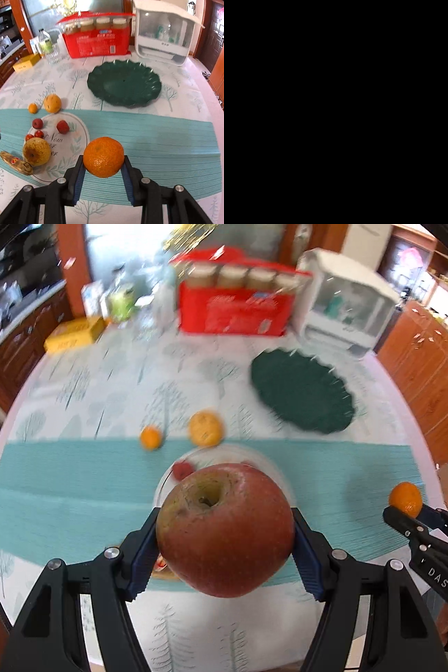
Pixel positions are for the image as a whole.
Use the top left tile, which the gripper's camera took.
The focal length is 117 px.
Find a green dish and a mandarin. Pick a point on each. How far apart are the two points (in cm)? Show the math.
Green dish: at (124, 86), depth ≈ 34.3 cm
Mandarin: at (104, 157), depth ≈ 9.7 cm
Offset across the image ≈ 16.7 cm
Depth offset = 34.3 − 9.7 = 24.6 cm
Distance = √(offset across the image² + depth offset²) = √(16.7² + 24.6²) = 29.7 cm
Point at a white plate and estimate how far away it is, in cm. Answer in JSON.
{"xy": [75, 134], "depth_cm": 28.6}
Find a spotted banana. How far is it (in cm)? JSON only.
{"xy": [16, 163], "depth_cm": 21.8}
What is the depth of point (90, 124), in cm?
29.6
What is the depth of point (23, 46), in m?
1.127
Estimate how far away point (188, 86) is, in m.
0.342
